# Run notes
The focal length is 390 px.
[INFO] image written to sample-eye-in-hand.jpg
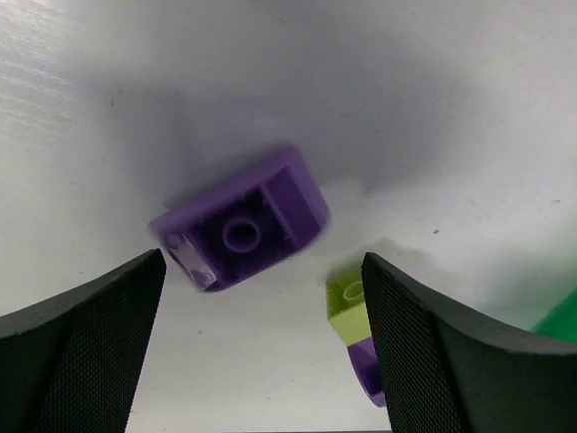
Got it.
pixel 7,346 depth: 2.5 inches
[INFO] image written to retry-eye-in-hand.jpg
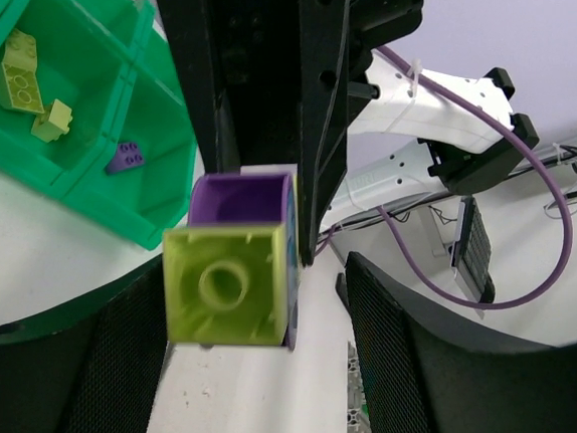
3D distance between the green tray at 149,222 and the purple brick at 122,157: 3.5 inches
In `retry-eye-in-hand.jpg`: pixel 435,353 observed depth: 2.6 inches
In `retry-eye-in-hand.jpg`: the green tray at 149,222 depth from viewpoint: 17.3 inches
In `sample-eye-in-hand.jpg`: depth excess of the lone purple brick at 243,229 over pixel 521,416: 3.0 inches
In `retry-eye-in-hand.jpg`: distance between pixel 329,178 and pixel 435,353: 5.7 inches
